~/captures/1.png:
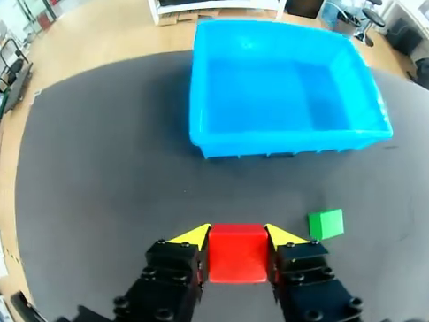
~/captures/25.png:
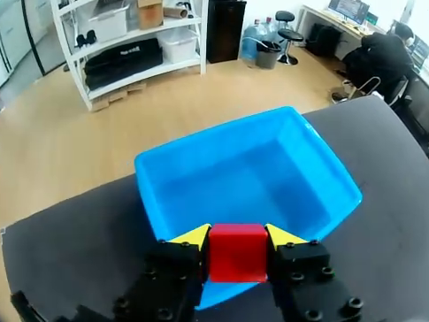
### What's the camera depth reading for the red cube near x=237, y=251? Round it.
4 inches

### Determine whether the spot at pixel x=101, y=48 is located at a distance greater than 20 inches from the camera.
yes

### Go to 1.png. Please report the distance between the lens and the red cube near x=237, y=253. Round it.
4 inches

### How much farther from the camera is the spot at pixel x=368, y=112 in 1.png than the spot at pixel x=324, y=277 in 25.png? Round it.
5 inches

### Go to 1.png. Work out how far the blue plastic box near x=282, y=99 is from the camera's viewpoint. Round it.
9 inches

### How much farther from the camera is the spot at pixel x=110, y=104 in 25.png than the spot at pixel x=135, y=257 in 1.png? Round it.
46 inches

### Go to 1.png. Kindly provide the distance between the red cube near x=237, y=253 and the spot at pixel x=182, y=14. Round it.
69 inches

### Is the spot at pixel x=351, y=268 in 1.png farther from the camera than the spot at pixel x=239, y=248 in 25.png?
yes

